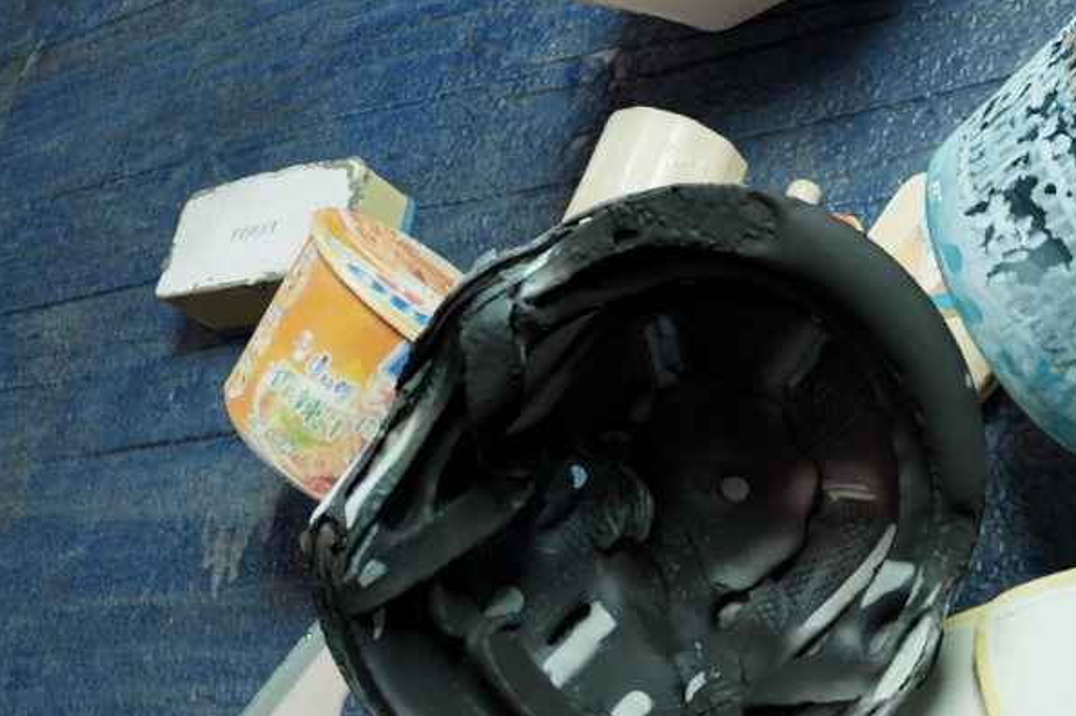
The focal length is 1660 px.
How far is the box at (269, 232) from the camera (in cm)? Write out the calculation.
Edge pixels: (160, 299), (371, 168)
Actual span ≈ 15.7 cm
Span in the image = sqrt((371 - 160)^2 + (299 - 168)^2) = 248 px
Depth = focal length * actual span / span in the image = 1660 * 15.7 / 248 = 105.1 cm
